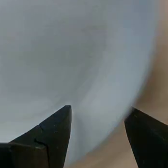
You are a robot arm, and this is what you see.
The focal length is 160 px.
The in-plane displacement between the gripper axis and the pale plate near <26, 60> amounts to 0.053 m left and 0.034 m up.
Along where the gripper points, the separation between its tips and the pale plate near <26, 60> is 0.016 m.
